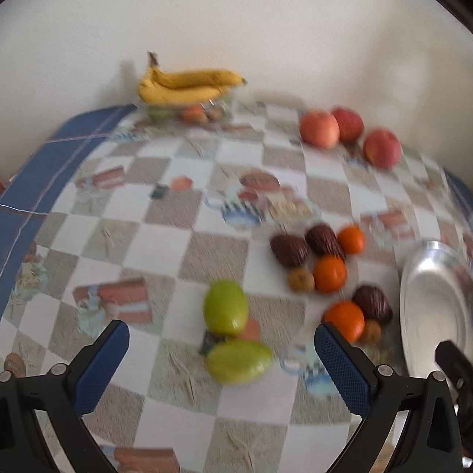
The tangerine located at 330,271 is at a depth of 19 cm.
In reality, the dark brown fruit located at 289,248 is 3 cm wide.
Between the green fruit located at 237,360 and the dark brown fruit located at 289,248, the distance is 11 cm.
